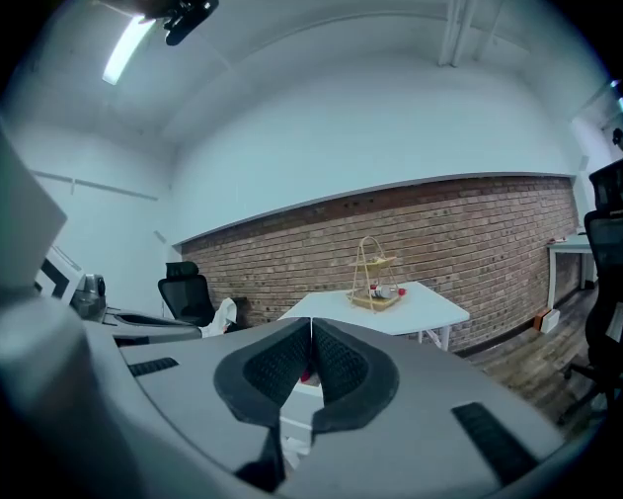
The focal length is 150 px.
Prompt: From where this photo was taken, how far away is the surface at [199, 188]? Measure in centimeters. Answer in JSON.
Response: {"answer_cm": 144.2}

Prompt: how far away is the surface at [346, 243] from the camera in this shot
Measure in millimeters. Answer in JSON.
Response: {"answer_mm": 1070}

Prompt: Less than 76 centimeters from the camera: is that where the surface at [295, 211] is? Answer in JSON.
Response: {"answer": false}

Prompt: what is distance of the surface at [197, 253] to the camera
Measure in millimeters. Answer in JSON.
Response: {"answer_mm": 1629}

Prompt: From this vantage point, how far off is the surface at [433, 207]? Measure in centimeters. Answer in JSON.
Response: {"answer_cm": 86.6}

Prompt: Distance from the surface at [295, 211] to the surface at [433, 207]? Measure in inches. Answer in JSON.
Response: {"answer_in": 41.2}

